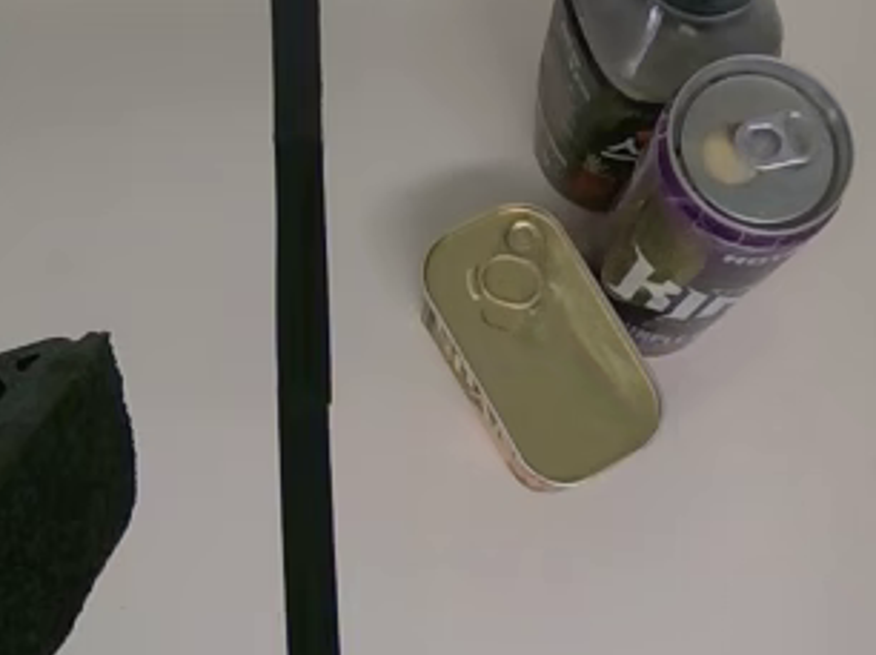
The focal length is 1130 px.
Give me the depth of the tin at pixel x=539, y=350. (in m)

0.396 meters

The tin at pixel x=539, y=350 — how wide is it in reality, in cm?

6.0 centimeters

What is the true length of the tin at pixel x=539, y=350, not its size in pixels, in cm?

9.9 centimeters

